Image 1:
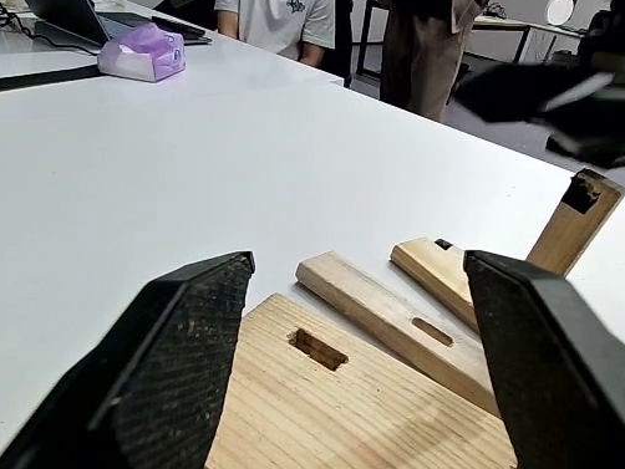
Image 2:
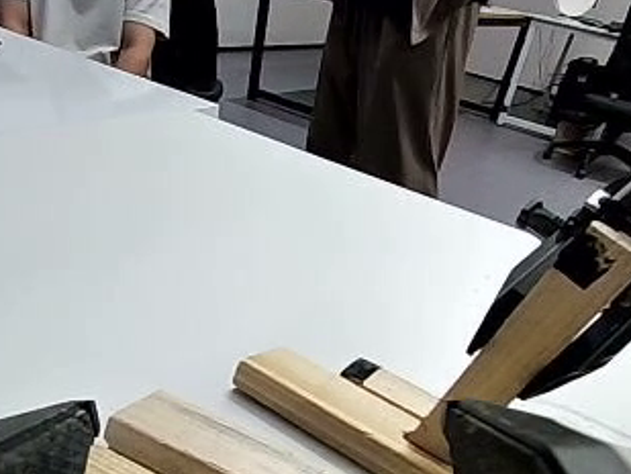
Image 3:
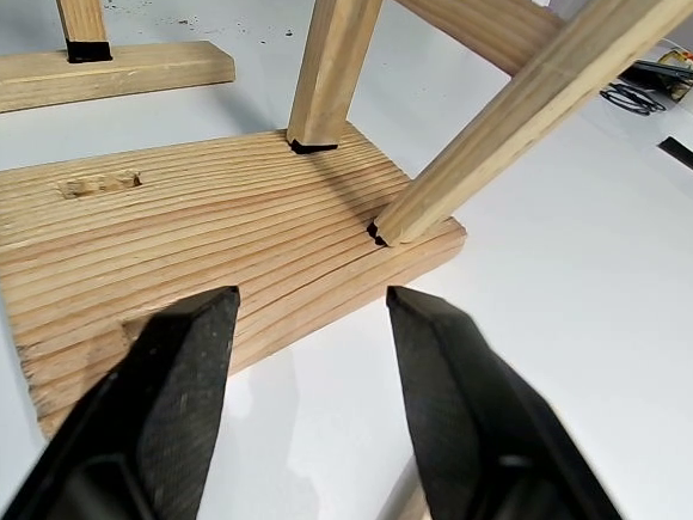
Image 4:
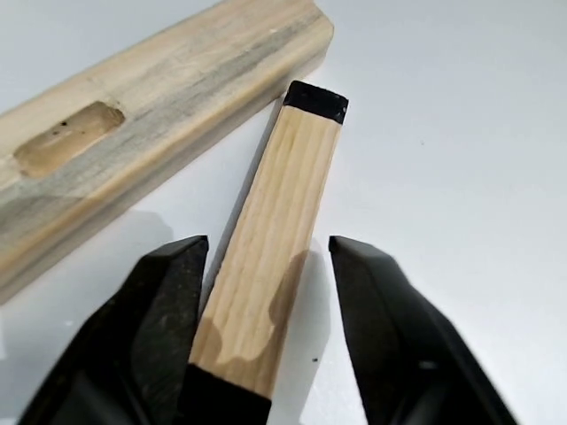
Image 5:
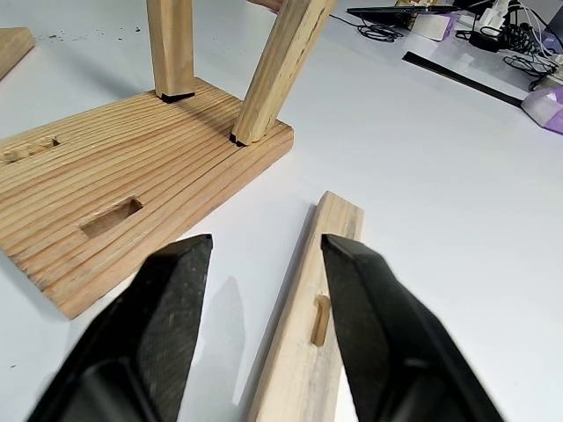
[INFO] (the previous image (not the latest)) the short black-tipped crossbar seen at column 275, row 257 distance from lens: 3.9 inches
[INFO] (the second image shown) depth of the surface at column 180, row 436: 9.9 inches
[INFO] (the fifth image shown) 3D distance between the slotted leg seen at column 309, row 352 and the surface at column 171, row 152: 6.6 inches
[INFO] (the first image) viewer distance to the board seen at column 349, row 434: 7.1 inches
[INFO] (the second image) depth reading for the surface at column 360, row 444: 11.6 inches
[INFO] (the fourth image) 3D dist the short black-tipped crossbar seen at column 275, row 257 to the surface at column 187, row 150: 2.2 inches
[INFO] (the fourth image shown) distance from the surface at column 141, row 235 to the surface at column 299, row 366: 3.2 inches
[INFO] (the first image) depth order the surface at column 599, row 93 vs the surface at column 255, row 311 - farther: the surface at column 255, row 311
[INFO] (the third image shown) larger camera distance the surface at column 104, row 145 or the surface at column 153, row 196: the surface at column 104, row 145
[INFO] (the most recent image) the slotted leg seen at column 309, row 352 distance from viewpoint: 5.0 inches
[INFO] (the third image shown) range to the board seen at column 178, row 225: 6.6 inches
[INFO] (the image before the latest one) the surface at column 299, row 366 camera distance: 4.1 inches
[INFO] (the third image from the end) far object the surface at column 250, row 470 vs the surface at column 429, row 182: the surface at column 429, row 182
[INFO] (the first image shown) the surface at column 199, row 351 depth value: 2.9 inches
